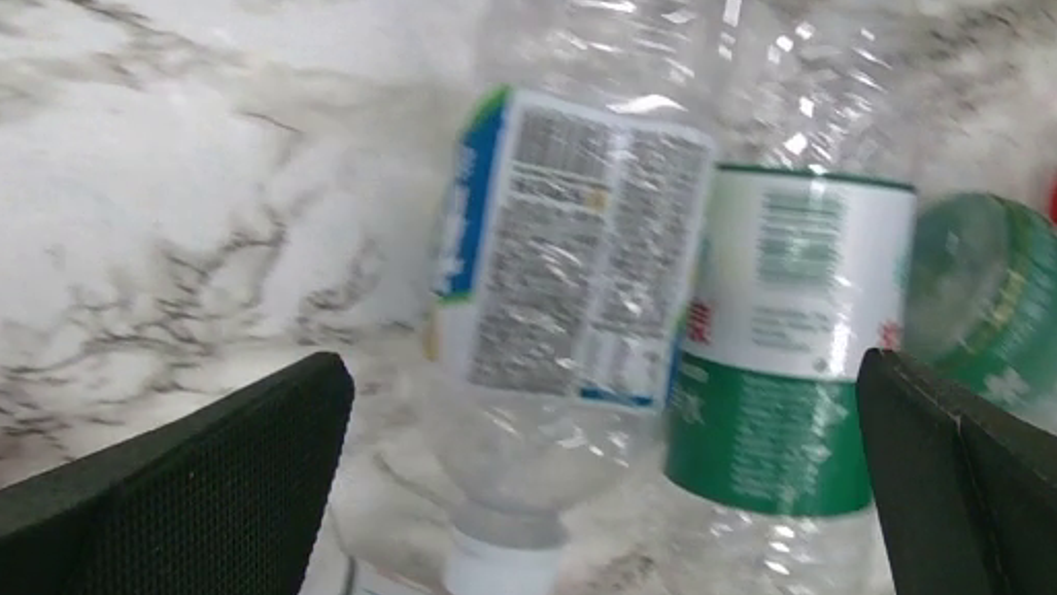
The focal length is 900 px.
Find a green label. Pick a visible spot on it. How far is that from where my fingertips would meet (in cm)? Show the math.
Where the fingertips would meet: at (600, 369), depth ≈ 14.9 cm
Green label: at (767, 453), depth ≈ 23.4 cm
Forward = object depth - fingertip depth = 23.4 - 14.9 = 8.5 cm
Right of the fingertips ≈ 3.9 cm
Down from the fingertips ≈ 3.3 cm
Straight-line distance = sqrt(forward^2 + right^2 + down^2) = sqrt(8.5^2 + 3.9^2 + 3.3^2) = 9.9 cm
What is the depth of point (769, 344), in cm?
23.3
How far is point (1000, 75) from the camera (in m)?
0.315
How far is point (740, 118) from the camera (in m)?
0.234
